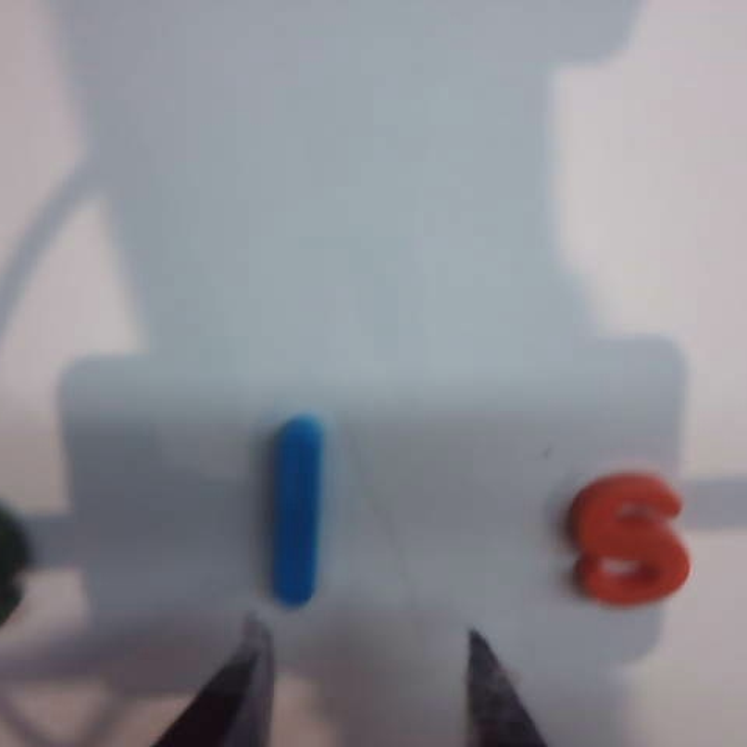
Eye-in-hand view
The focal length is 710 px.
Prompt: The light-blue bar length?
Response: Around 34 mm, longest side.

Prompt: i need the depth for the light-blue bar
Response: It's roughly 119 mm from the lens.

